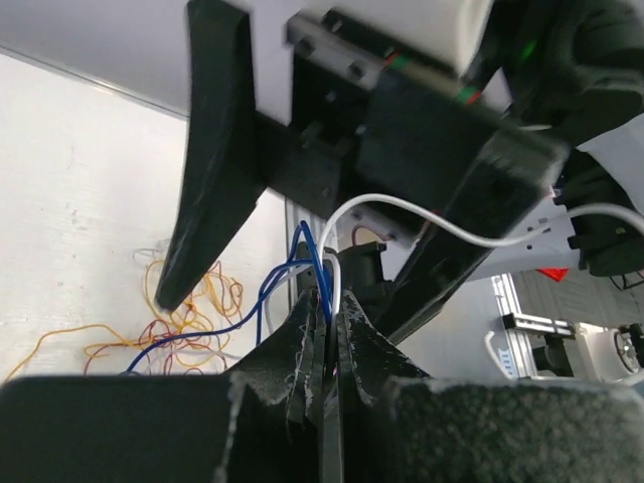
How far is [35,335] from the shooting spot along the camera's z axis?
0.397 metres

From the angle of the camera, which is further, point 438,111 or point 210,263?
point 210,263

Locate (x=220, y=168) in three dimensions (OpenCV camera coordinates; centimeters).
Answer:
(-3.8, -2.8, 16.9)

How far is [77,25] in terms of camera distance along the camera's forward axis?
0.520m

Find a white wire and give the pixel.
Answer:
[335,272]

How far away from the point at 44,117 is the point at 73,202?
105 millimetres

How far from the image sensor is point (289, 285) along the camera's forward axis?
0.593 m

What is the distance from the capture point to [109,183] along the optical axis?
498mm

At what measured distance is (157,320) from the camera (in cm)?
46.6

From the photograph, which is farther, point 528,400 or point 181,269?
point 181,269

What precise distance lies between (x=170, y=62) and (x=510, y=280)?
798mm

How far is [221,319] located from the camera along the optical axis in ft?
1.676

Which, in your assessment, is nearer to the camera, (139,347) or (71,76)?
(139,347)

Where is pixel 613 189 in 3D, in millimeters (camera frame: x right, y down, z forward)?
(253, -45, 367)

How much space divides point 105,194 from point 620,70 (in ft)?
1.571

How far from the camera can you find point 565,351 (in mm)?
961

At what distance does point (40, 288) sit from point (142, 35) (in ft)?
1.061

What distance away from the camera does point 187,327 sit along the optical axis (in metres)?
0.483
